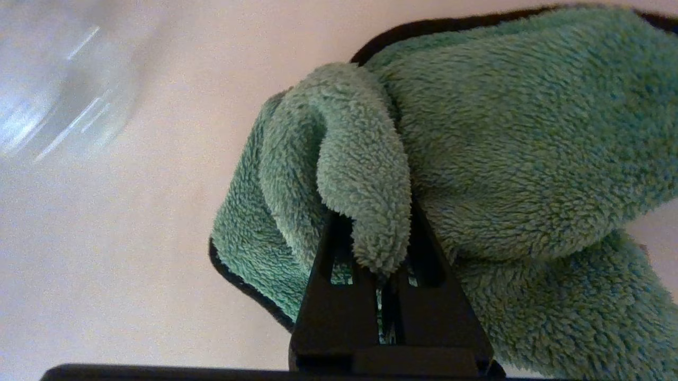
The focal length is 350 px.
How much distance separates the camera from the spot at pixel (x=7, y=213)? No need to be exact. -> around 23 cm
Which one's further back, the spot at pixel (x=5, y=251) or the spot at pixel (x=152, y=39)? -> the spot at pixel (x=5, y=251)
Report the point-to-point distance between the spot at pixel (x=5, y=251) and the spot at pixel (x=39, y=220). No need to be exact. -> around 4 cm
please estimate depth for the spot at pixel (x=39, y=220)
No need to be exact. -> around 23 cm
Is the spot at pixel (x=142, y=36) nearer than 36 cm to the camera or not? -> yep
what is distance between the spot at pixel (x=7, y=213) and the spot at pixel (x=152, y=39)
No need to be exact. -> around 16 cm
